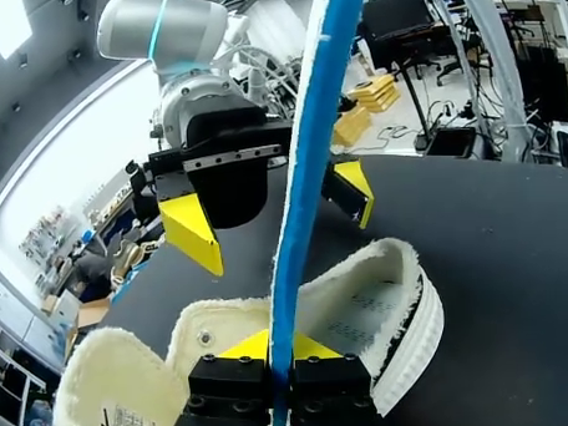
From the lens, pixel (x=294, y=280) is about 7.6 centimetres away.
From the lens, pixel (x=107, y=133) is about 350.7 centimetres away.
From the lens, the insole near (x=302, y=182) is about 6.4 centimetres away.
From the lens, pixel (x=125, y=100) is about 358.9 centimetres away.
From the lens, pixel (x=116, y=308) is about 48.1 centimetres away.
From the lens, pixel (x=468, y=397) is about 9.0 centimetres away.
